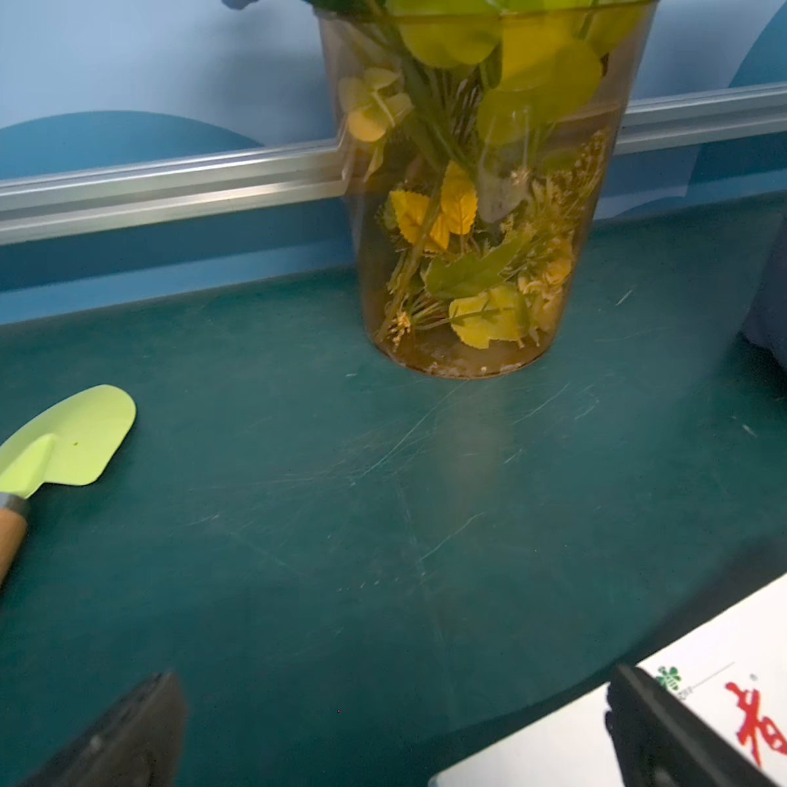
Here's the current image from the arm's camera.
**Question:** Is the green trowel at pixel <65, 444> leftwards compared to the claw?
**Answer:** yes

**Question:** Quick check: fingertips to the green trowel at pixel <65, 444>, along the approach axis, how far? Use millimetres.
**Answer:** approx. 138 mm

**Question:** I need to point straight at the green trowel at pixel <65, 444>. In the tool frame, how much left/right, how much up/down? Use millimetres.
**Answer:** 177 mm left; 34 mm down

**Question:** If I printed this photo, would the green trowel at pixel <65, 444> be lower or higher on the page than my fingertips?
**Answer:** higher

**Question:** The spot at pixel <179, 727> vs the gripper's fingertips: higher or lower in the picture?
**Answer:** lower

